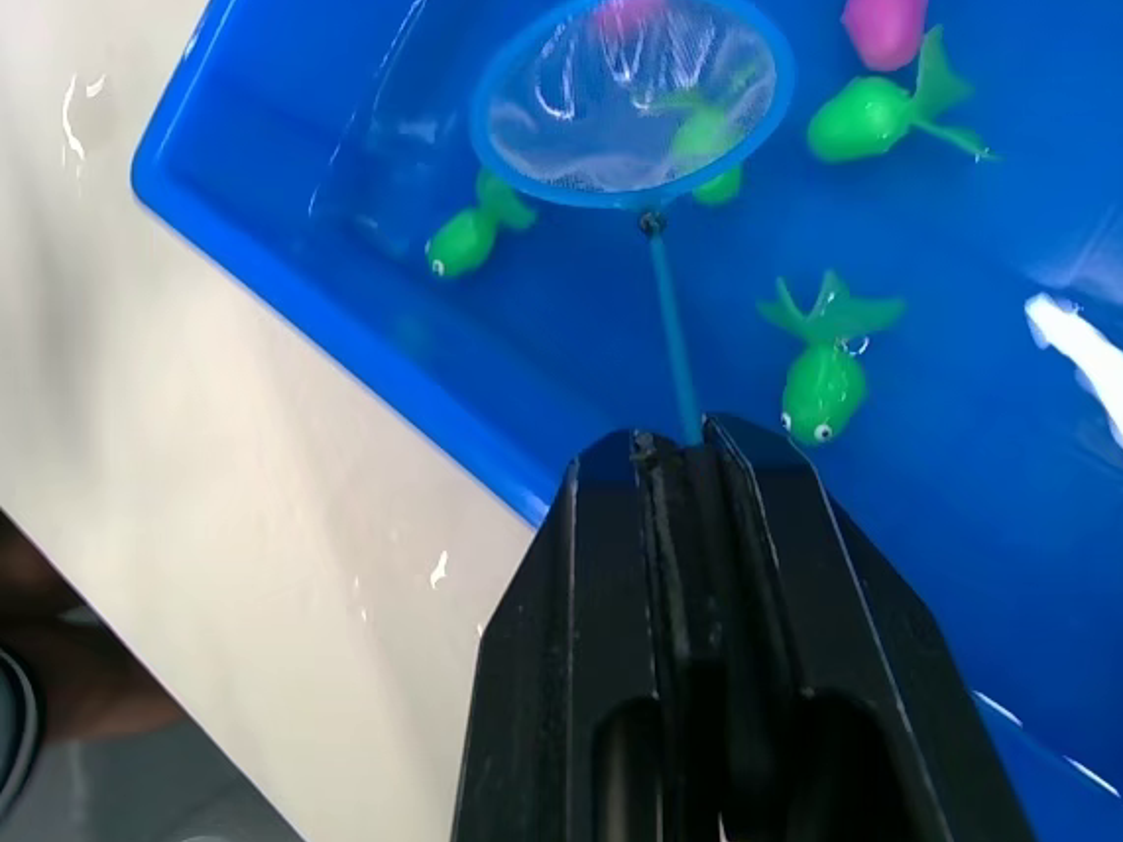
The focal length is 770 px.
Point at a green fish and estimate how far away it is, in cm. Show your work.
Position in the image: (823, 394)
Edge pixels: (781, 419), (841, 284)
Apparent size = √((841 - 781)² + (419 - 284)²) = 148 px
Actual size ≈ 3.4 cm
Depth = focal length × actual size / apparent size = 770 × 3.4 / 148 = 17.7 cm
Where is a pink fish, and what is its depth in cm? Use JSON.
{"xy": [886, 12], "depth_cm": 17.1}
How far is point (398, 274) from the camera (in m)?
0.229
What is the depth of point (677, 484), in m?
0.076
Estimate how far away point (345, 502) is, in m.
0.235
